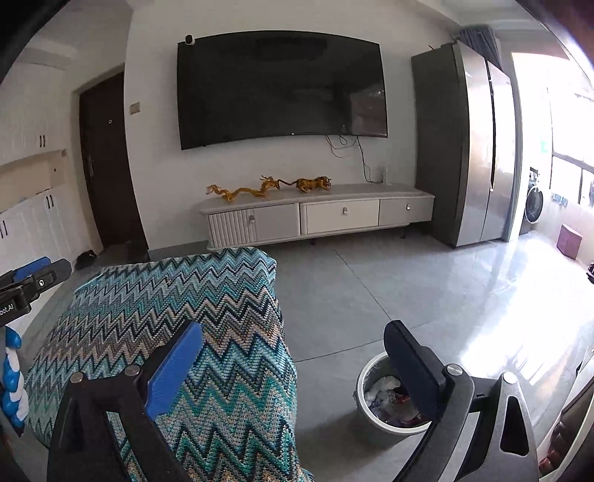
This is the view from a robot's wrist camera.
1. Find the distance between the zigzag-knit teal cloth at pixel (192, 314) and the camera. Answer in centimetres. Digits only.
41.0
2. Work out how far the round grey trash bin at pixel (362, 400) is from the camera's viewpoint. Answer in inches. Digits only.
16.5
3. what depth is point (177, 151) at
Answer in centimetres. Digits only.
135.7
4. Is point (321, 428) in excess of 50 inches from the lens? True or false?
false
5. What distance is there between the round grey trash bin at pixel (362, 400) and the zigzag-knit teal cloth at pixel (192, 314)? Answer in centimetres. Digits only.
40.8
